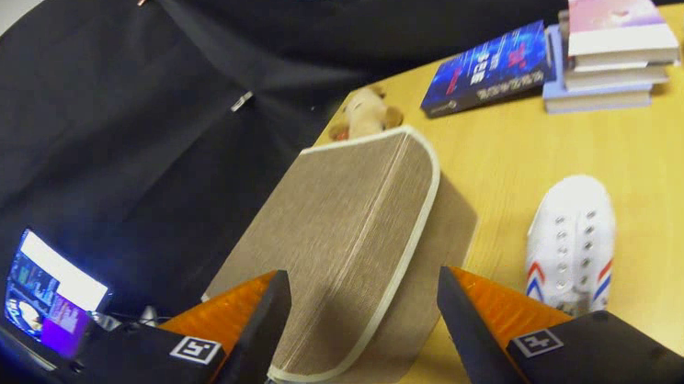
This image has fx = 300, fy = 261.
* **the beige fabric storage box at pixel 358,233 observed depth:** 23.5 centimetres.
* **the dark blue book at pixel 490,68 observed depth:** 44.6 centimetres.
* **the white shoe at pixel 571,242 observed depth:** 22.8 centimetres.
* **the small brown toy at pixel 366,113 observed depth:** 64.8 centimetres.
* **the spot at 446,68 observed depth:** 58.2 centimetres.
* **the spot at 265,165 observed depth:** 121.1 centimetres.
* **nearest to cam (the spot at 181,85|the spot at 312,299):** The spot at 312,299.
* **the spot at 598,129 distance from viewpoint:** 29.0 centimetres.
